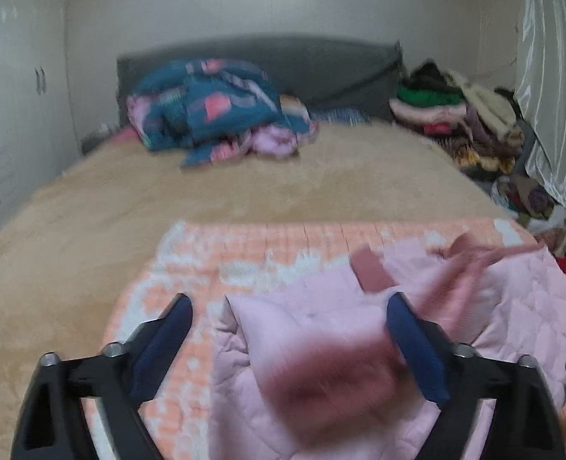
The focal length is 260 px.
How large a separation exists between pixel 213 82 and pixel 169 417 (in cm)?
116.3

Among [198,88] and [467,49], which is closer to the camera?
[198,88]

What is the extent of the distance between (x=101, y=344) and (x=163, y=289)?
151 mm

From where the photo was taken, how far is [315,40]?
1.505m

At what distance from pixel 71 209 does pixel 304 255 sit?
2.636 ft

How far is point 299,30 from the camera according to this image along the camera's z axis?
1.525m

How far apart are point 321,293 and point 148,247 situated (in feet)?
1.254

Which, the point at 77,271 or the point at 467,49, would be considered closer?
the point at 77,271

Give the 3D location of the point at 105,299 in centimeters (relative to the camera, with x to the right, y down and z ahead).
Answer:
(-32.4, 12.7, 38.2)

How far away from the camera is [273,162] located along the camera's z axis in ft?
3.009

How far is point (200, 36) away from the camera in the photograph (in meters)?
1.516

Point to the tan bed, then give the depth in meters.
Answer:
(120, 213), 0.639 meters

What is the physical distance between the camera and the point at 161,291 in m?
0.401

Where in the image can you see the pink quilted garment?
(331, 382)

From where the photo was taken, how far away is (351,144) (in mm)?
1126

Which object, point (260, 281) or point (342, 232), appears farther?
point (342, 232)

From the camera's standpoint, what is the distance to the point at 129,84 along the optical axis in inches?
58.99

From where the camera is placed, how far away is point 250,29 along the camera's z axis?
151.7cm

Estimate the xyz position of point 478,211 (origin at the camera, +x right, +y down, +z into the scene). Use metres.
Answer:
(0.602, -0.056, 0.635)
